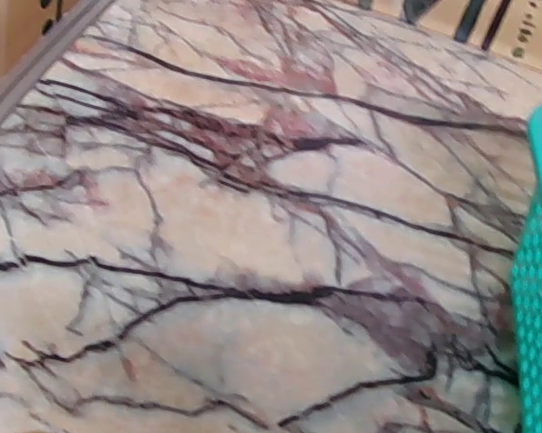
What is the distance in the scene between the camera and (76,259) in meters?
0.31

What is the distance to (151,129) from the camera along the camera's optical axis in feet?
1.26

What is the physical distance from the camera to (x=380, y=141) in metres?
0.41

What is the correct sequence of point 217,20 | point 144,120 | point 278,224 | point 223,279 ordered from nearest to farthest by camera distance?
point 223,279 < point 278,224 < point 144,120 < point 217,20

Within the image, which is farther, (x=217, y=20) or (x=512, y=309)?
(x=217, y=20)

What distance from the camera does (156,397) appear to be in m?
0.27

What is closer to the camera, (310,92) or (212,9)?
(310,92)

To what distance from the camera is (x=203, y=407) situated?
0.28 metres

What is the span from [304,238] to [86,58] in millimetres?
210

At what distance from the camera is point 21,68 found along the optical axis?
47.3 cm

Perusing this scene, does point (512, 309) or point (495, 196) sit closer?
point (512, 309)

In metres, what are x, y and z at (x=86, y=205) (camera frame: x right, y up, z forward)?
(-0.106, 0.005, 0.336)

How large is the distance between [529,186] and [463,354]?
158 millimetres

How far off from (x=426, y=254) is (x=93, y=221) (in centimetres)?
19.4

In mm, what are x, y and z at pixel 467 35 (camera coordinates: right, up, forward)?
(186, 173, 544)

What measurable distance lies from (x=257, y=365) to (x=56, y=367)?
9.9 cm

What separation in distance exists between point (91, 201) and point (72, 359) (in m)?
0.10

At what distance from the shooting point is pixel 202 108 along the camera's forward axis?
40.3 cm

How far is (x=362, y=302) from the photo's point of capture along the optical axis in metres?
0.33

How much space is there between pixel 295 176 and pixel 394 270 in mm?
85

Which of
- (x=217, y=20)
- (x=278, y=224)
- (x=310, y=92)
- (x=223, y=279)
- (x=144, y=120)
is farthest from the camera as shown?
(x=217, y=20)

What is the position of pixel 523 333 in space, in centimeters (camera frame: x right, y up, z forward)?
(13.2, -6.4, 30.0)

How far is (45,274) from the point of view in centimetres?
30.4
